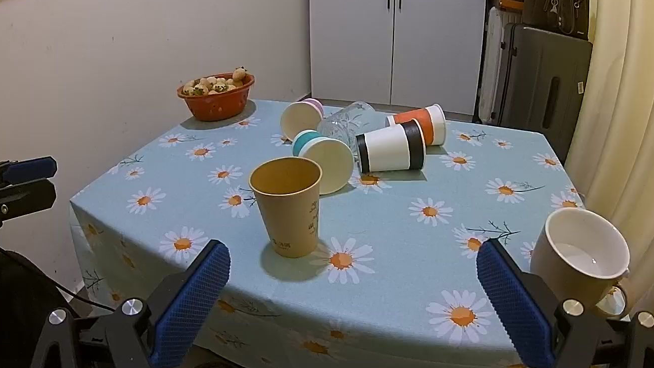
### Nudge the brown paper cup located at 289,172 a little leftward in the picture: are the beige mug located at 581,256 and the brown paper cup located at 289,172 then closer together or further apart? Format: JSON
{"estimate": "further apart"}

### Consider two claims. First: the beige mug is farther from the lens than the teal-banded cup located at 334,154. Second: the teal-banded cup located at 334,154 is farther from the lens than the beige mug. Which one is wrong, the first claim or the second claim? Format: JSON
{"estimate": "the first claim"}

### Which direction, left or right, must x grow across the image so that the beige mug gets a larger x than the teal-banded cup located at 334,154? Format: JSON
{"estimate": "right"}

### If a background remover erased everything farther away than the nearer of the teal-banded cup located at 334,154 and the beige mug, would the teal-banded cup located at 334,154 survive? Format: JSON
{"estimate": "no"}

